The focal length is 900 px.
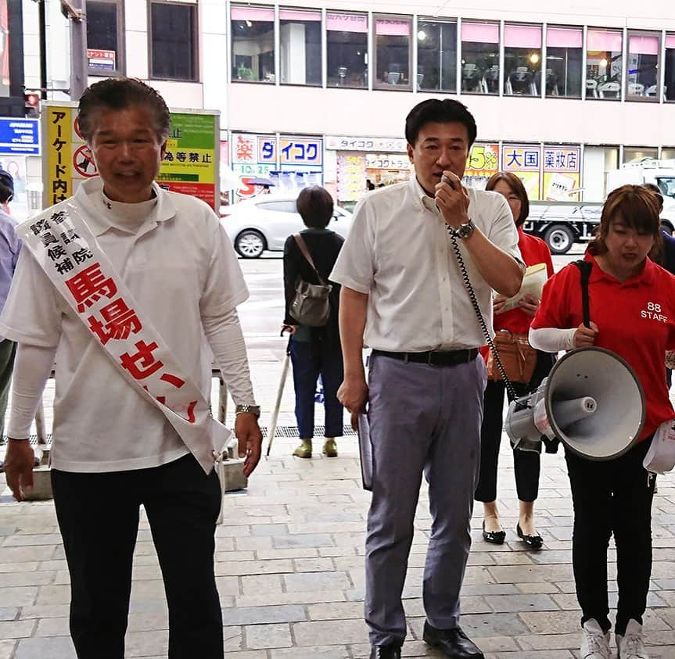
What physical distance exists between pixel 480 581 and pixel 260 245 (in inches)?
673

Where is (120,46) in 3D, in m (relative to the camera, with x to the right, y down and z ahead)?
(-5.85, -7.62, 24.22)

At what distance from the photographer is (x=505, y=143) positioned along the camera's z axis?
90.2 ft

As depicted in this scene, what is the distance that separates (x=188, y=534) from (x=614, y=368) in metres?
1.50

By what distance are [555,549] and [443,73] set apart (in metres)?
25.1

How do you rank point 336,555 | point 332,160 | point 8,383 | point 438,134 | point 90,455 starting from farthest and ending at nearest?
point 332,160 → point 8,383 → point 336,555 → point 438,134 → point 90,455

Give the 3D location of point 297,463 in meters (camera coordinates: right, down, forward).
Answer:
(-0.26, 0.87, 5.80)

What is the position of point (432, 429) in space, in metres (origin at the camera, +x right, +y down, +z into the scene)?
(0.31, 0.33, 2.99)

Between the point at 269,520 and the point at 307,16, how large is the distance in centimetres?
2409

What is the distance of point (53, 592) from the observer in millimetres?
3730

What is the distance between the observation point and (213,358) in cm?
277

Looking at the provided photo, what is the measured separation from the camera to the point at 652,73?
2870cm

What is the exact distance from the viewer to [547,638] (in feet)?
10.9

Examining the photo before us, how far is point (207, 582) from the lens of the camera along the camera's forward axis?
238 cm

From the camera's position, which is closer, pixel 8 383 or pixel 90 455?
pixel 90 455

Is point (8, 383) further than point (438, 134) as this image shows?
Yes

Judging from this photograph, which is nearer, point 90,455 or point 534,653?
point 90,455

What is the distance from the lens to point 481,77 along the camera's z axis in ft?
90.6

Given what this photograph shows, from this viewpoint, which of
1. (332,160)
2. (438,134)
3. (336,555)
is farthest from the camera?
(332,160)

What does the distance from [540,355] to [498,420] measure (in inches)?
14.6

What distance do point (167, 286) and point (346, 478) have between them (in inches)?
130

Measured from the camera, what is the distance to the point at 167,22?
25266 millimetres

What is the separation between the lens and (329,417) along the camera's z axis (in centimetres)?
601
